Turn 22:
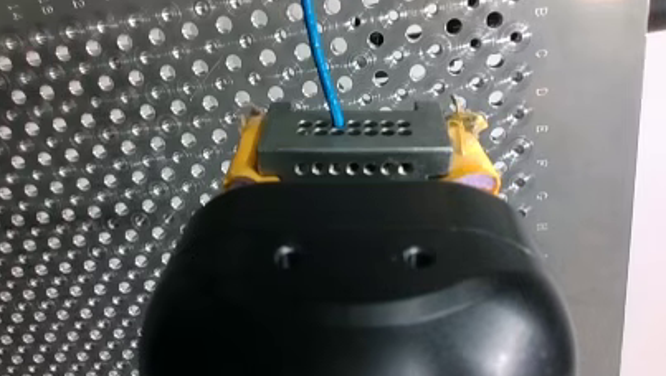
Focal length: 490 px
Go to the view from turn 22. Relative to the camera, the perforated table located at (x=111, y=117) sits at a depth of 0.306m.
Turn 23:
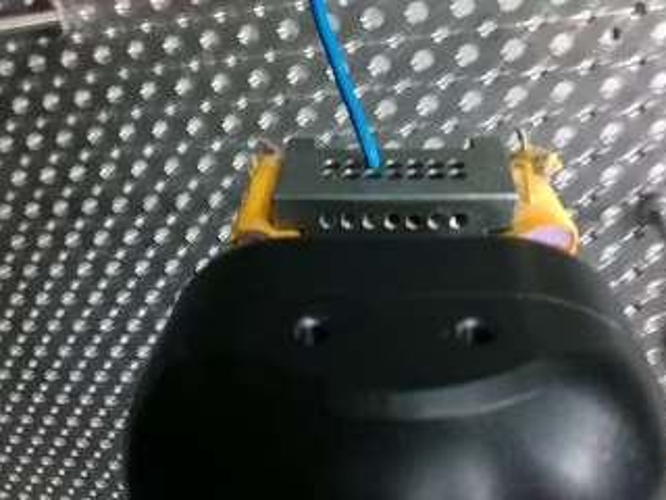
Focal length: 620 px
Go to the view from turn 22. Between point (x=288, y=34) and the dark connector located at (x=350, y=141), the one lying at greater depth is point (x=288, y=34).
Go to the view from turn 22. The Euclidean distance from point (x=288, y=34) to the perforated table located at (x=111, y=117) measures 0.123m.
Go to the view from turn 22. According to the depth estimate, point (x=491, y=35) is 0.257m from the camera.
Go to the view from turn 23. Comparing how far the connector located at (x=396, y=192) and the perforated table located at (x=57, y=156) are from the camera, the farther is the perforated table.
